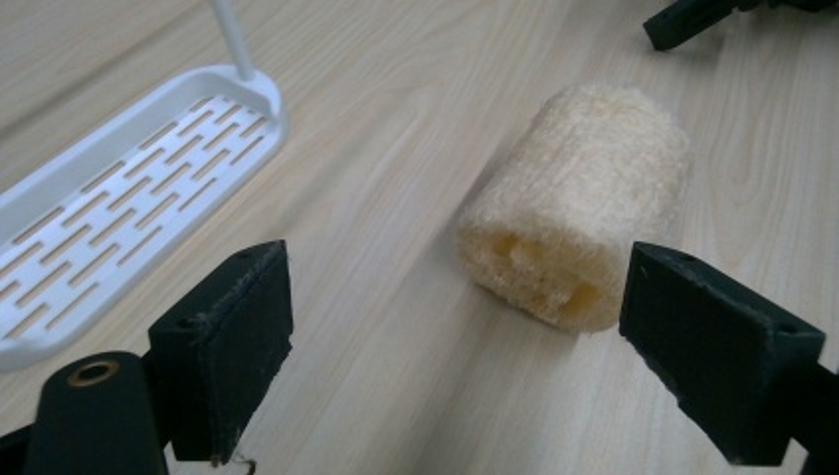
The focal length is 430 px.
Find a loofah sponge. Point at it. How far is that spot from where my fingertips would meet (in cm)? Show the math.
Where the fingertips would meet: at (456, 266), depth ~ 11.4 cm
Loofah sponge: at (580, 196), depth ~ 12.5 cm
Forward = object depth - fingertip depth = 12.5 - 11.4 = 1.1 cm
Right of the fingertips ~ 3.7 cm
Down from the fingertips ~ -1.9 cm
Straight-line distance = sqrt(forward**2 + right**2 + down**2) = sqrt(1.1**2 + 3.7**2 + (-1.9)**2) = 4.3 cm
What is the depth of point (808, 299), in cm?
17.7
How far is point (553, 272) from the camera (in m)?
0.135
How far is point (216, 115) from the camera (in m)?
0.222
